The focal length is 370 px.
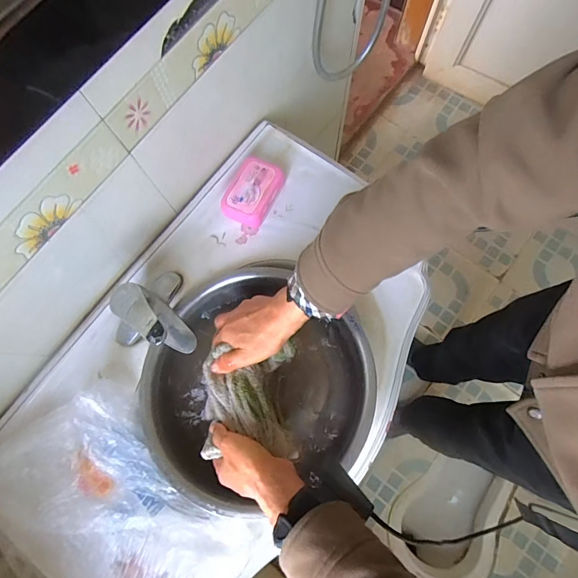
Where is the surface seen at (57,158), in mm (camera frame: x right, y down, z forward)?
(-240, -135, 379)

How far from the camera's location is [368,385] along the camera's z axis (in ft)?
1.686

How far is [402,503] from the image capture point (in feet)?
3.827

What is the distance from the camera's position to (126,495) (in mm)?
527

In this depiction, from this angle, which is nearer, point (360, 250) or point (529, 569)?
point (360, 250)

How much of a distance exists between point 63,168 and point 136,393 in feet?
1.085

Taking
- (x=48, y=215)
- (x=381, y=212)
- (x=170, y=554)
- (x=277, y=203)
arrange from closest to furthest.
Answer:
1. (x=381, y=212)
2. (x=48, y=215)
3. (x=170, y=554)
4. (x=277, y=203)

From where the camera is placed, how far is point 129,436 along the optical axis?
1.735 feet

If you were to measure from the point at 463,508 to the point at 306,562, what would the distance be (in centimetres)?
137.8

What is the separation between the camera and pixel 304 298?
39.6 cm

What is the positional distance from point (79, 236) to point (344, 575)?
466 millimetres

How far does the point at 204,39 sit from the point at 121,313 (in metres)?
0.360

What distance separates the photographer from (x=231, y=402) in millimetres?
463

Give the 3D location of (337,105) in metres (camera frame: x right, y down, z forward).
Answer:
(0.123, -0.469, 0.935)

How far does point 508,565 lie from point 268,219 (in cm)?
129.7

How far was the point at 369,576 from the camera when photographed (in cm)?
27.5

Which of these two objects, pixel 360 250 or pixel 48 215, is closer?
pixel 360 250

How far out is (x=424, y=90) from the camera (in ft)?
4.872

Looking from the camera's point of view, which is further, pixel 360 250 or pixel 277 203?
pixel 277 203

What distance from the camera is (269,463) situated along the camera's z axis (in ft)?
1.260

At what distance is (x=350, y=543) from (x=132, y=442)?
0.356m

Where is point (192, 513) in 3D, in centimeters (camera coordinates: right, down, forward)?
(-14.0, 32.5, 53.0)

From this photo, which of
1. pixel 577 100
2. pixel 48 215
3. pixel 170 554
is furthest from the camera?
pixel 170 554
